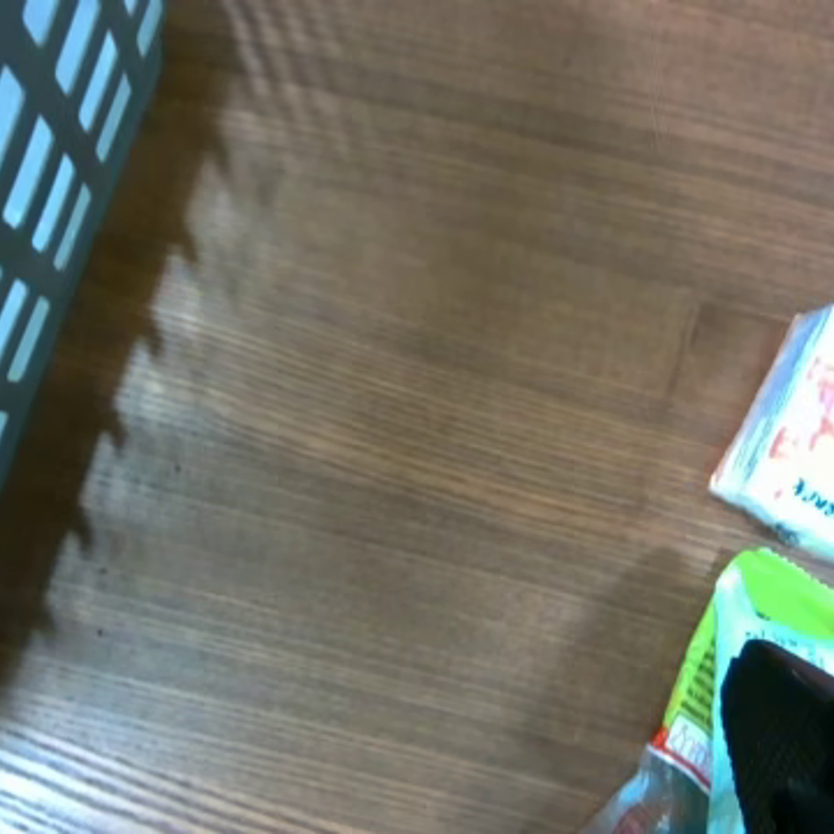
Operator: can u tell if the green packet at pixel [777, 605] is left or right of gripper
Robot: Right.
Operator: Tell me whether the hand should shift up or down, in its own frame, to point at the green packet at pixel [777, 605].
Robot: Down.
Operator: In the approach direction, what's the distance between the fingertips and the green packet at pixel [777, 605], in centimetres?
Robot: 13.2 centimetres.
